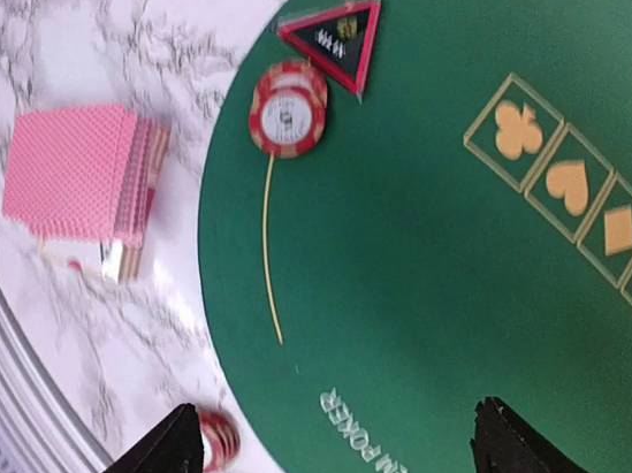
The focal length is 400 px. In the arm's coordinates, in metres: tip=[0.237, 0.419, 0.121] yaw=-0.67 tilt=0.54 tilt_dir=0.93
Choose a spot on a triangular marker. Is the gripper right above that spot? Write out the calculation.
Triangular marker: at (336, 37)
Going straight down, the gripper lands at: (342, 341)
Gap right in the image ≈ -0.001 m
Gap up in the image ≈ 0.167 m
Image right, in the arm's axes = (cos(yaw), sin(yaw)) = (cos(-0.67), sin(-0.67)) = (0.784, -0.621)
Image up, in the arm's axes = (-sin(yaw), cos(yaw)) = (0.621, 0.784)
Move = gap right × image right + gap up × image up = -0.001 × (0.784, -0.621) + 0.167 × (0.621, 0.784) = (0.103, 0.132) m
New position = tip + move = (0.237, 0.419) + (0.103, 0.132) = (0.340, 0.551) m
Distance to move = √(0.103² + 0.132²) = 0.167 m
Lined up (within 0.02 m)? 0.167 ≥ 0.02, so no
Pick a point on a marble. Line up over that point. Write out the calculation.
Marble: at (146, 31)
Going straight down, the gripper lands at: (342, 341)
Gap right in the image ≈ -0.125 m
Gap up in the image ≈ 0.190 m
Image right, in the arm's axes = (cos(yaw), sin(yaw)) = (cos(-0.67), sin(-0.67)) = (0.784, -0.621)
Image up, in the arm's axes = (-sin(yaw), cos(yaw)) = (0.621, 0.784)
Move = gap right × image right + gap up × image up = -0.125 × (0.784, -0.621) + 0.190 × (0.621, 0.784) = (0.020, 0.227) m
New position = tip + move = (0.237, 0.419) + (0.020, 0.227) = (0.257, 0.646) m
Distance to move = √(0.020² + 0.227²) = 0.228 m
Lined up to begin with (within 0.02 m)? 0.228 ≥ 0.02, so no
